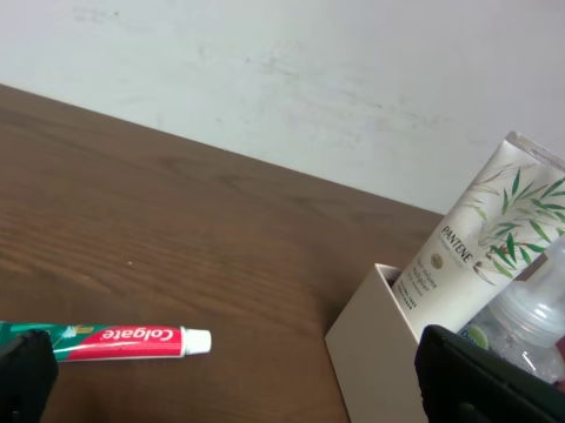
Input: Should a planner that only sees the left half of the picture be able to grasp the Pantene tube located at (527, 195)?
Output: no
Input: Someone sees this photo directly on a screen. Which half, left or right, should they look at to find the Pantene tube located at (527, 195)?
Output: right
